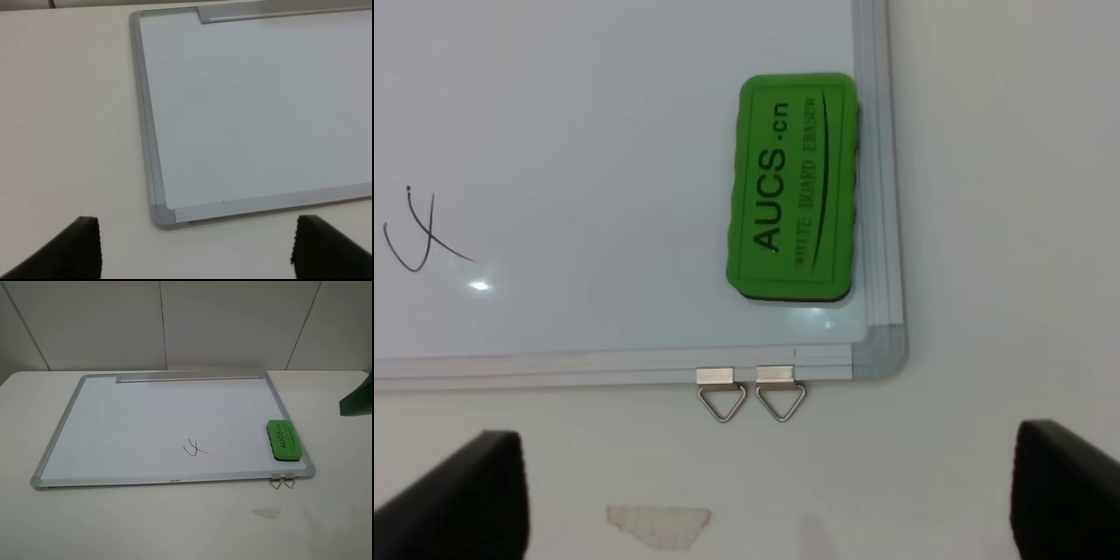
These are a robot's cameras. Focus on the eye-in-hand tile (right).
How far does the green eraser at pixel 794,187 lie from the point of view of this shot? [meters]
Around 0.33 meters.
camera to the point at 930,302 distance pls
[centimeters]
Around 34 centimeters.
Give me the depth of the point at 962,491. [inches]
Around 13 inches.
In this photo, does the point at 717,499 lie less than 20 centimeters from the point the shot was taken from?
No.
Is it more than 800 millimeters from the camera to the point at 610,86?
No.
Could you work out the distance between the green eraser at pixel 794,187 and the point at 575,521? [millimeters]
Around 197 millimeters.
